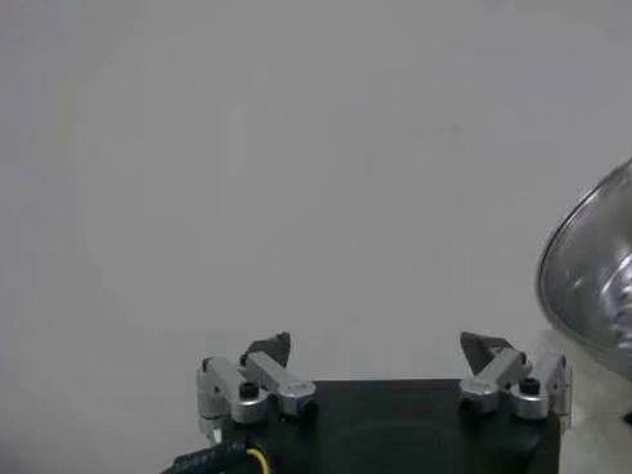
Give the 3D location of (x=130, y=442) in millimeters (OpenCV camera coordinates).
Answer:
(-272, 303, 643)

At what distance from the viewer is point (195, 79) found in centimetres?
53.8

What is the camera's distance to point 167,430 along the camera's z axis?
25.01 inches

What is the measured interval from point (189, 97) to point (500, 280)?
18.44 inches

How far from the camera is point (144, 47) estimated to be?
53.6 cm

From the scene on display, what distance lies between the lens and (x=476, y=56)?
0.50 metres

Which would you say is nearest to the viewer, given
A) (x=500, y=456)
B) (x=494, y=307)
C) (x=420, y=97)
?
(x=500, y=456)

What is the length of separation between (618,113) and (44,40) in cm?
71.9

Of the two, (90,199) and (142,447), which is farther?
(142,447)

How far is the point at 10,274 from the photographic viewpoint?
0.60 meters

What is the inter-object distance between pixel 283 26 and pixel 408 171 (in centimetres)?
23.3

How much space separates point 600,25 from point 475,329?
1.360ft

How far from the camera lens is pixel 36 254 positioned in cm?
59.7

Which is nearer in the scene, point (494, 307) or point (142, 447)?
point (494, 307)

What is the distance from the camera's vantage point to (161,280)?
0.59 metres

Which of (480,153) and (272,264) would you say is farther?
(272,264)

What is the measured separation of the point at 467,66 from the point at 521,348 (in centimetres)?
38.7

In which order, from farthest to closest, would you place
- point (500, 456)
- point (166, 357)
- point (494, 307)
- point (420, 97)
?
point (166, 357), point (494, 307), point (420, 97), point (500, 456)

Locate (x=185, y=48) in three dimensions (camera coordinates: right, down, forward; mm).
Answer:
(-157, -230, 532)

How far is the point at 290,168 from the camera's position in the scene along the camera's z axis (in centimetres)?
54.8

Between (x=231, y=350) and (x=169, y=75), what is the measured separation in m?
0.37

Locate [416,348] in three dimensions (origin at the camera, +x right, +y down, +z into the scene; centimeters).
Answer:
(14.2, 15.7, 58.3)

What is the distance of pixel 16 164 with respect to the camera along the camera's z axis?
1.891 feet
